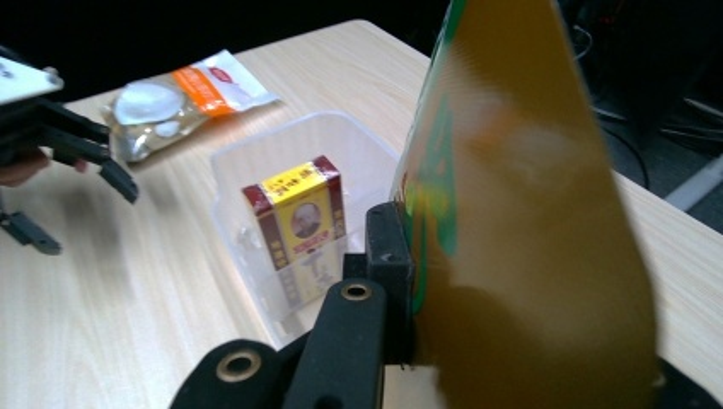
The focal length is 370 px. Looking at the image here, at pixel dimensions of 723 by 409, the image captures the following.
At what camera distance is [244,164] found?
1.079 feet

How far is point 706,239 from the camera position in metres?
0.352

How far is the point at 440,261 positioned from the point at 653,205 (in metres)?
0.424

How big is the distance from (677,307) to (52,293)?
1.763 ft

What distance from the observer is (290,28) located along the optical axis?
2.667 ft

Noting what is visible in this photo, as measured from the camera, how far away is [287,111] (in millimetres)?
503

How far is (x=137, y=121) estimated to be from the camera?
446mm

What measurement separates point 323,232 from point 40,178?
15.01 inches

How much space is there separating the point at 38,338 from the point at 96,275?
6.1cm

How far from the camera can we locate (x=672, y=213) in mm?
375

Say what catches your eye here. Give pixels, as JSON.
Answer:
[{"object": "pouch", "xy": [519, 212]}]

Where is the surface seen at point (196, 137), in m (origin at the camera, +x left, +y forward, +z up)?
(0.209, 0.471, 0.086)

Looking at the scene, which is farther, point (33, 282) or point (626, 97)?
point (626, 97)

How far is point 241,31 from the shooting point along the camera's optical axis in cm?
76.5

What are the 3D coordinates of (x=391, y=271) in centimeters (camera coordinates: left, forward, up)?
(-0.7, 8.4, -1.5)

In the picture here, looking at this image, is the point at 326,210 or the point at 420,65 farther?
the point at 420,65

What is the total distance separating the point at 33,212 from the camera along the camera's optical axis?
1.275 feet

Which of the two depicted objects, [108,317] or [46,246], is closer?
[46,246]
